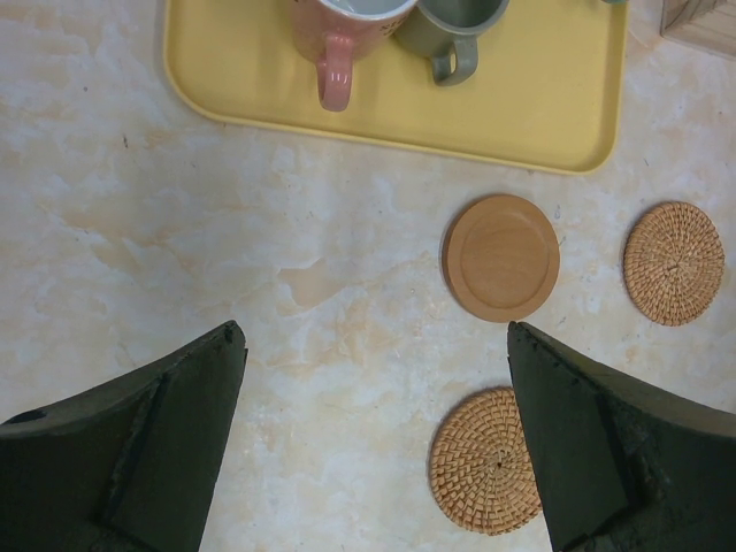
> From the camera, how far is the spot at pixel [137, 342] (centimetres)? Just the number.
26.2
> So how far away from us is the spot at pixel [90, 166] in this picture (centimetres)? Just the number.
25.1
> What's the distance from my viewpoint to the spot at pixel [96, 50] (centimetres)? Just the number.
24.9
> Find the distance between the spot at pixel [413, 191] and the camera. Use centimetres. Just the number.
30.2
